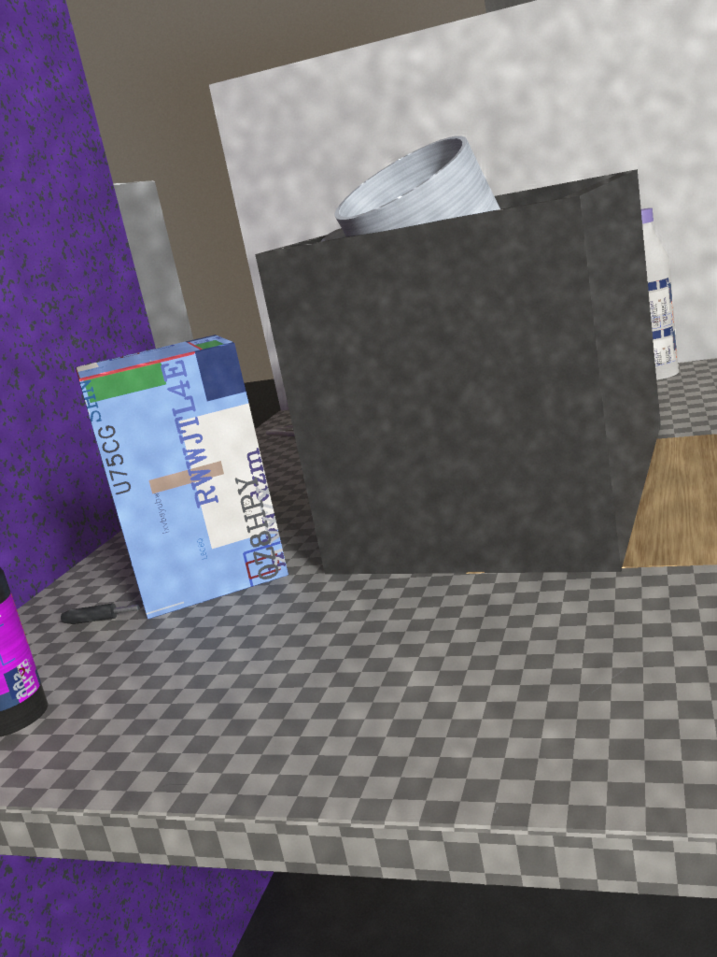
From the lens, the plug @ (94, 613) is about 24.1 in away.
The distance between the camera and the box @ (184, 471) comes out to 23.2 in.
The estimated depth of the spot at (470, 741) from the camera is 16.0 in.
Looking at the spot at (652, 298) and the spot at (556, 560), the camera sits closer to the spot at (556, 560).
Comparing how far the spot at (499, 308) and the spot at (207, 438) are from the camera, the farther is the spot at (207, 438).
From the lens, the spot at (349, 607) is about 22.2 in away.
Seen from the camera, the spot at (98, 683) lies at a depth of 20.8 in.
